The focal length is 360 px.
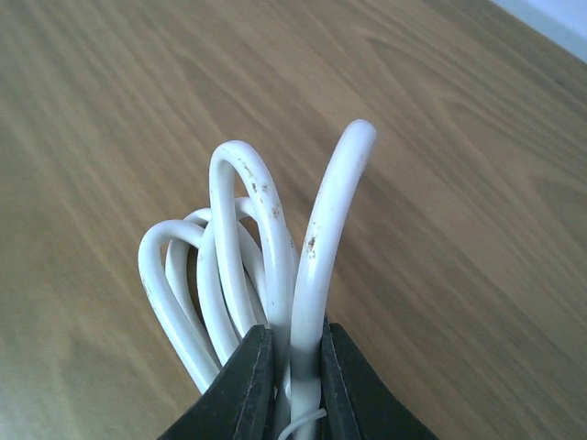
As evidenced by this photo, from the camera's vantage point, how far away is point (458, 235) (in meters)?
0.127

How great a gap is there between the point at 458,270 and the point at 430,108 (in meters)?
0.068

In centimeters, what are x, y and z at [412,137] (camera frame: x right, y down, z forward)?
(4.7, -3.3, 14.3)

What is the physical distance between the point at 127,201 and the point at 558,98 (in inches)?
7.03

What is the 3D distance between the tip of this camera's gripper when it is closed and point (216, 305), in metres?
0.028

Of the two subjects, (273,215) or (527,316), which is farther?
(527,316)

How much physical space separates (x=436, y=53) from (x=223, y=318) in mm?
142

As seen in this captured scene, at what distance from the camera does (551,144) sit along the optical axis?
0.452 feet

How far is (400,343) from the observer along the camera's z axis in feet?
0.379

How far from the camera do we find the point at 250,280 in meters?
0.118

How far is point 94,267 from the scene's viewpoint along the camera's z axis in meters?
0.131

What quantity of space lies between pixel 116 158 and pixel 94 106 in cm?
3.1

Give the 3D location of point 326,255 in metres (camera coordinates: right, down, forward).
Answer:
(0.007, 0.007, 0.075)

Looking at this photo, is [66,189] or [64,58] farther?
[64,58]

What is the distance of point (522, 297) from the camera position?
11.8cm

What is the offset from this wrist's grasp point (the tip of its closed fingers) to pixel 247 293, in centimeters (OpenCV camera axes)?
(-1.5, -1.2, 1.0)

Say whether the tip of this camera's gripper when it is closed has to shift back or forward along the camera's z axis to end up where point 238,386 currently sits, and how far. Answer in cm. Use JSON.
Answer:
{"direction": "back", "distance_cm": 2.9}

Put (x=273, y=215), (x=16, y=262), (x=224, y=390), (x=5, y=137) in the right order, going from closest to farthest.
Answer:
(x=224, y=390) < (x=273, y=215) < (x=16, y=262) < (x=5, y=137)

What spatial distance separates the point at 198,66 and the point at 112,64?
42mm

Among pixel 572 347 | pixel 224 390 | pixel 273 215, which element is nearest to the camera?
pixel 224 390

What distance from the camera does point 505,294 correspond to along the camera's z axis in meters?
0.119

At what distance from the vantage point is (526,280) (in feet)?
0.394

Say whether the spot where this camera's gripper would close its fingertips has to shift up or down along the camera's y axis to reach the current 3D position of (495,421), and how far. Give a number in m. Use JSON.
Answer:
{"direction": "down", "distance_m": 0.027}

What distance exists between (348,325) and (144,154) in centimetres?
10.6

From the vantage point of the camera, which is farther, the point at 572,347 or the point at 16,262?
the point at 16,262

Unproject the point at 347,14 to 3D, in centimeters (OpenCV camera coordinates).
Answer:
(2.5, -9.8, 16.9)

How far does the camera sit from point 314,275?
0.245ft
